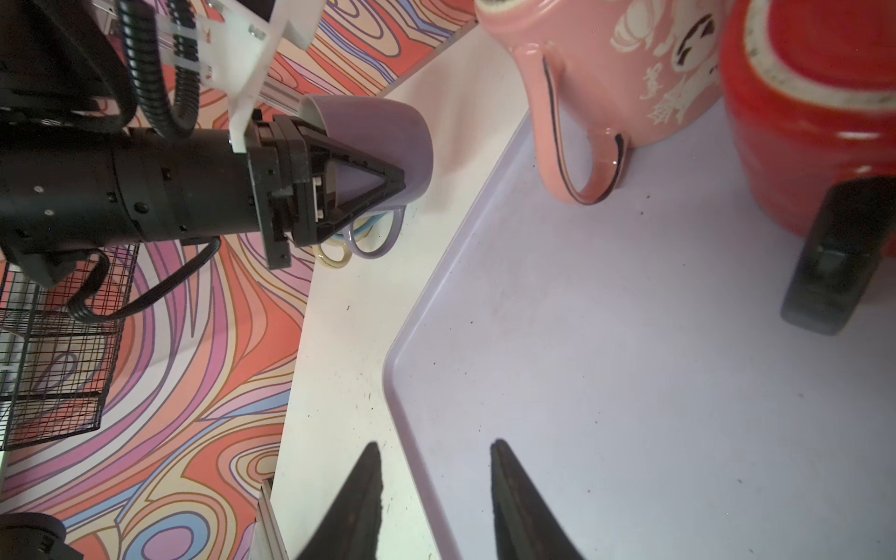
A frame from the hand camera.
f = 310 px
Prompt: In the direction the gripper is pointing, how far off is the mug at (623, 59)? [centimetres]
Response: 9.4 centimetres ahead.

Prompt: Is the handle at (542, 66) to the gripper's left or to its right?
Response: Right!

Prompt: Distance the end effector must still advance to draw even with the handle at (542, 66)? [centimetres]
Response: The handle at (542, 66) is 9.8 centimetres ahead.

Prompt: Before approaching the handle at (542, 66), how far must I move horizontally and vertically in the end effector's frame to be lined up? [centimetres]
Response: It's 5.1 centimetres right and 10.3 centimetres up in the gripper's frame.

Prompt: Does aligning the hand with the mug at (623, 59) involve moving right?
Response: yep

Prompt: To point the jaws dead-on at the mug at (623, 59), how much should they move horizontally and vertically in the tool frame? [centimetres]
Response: Aligning the claw with the mug at (623, 59) in gripper coordinates takes 8.4 centimetres right and 10.5 centimetres up.

